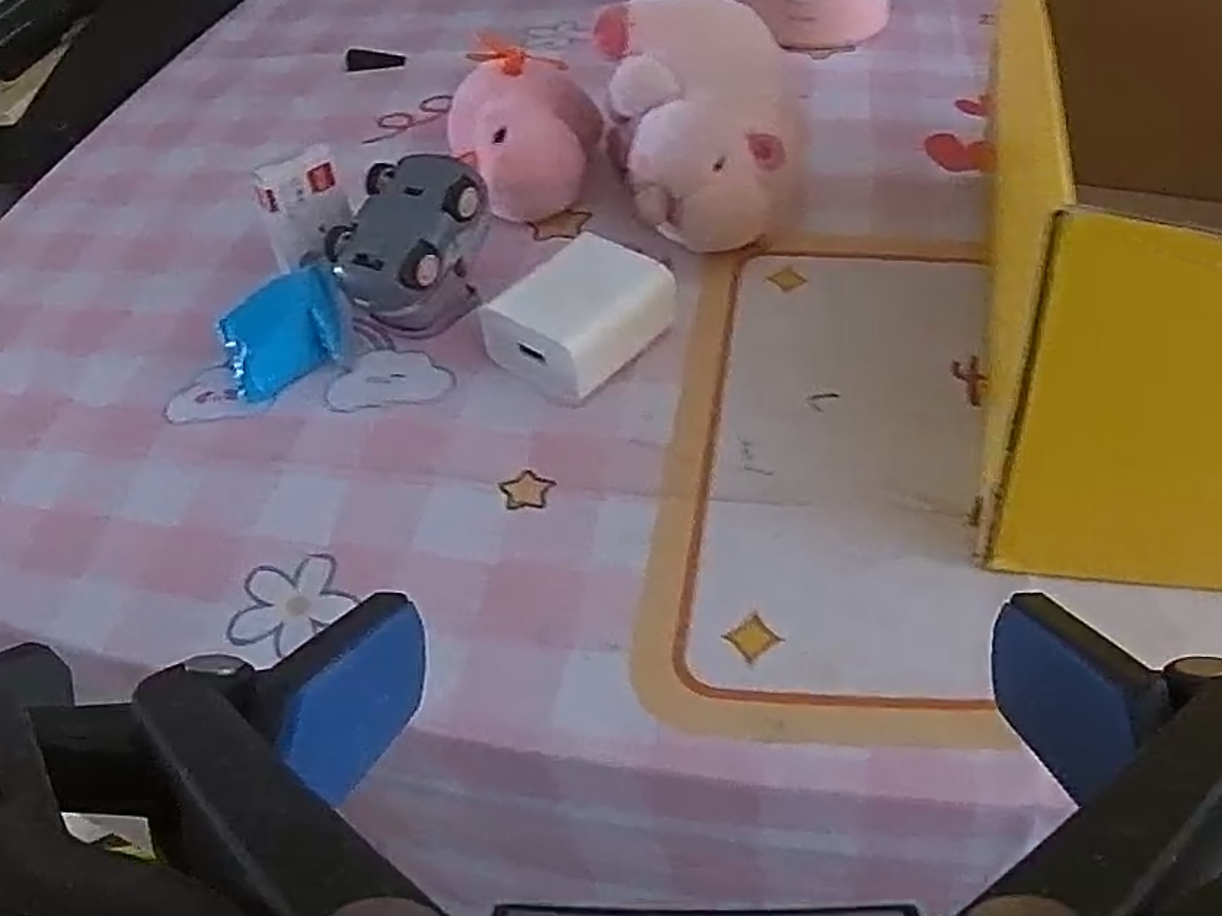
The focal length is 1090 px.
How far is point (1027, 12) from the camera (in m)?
0.32
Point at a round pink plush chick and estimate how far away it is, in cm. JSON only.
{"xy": [525, 123], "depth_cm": 40.9}
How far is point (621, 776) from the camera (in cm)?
25.1
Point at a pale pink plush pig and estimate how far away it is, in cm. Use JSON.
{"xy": [704, 104], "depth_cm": 38.2}
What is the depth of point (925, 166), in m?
0.45
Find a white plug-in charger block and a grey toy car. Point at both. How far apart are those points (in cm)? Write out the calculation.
White plug-in charger block: pixel (597, 300), depth ≈ 34.8 cm
Grey toy car: pixel (420, 222), depth ≈ 35.8 cm
Gap in the image plane ≈ 6.7 cm
Depth gap = 35.8 - 34.8 = 1.0 cm
Straight-line distance = sqrt(gap in the image plane^2 + depth gap^2) = sqrt(6.7^2 + 1.0^2) = 6.8 cm
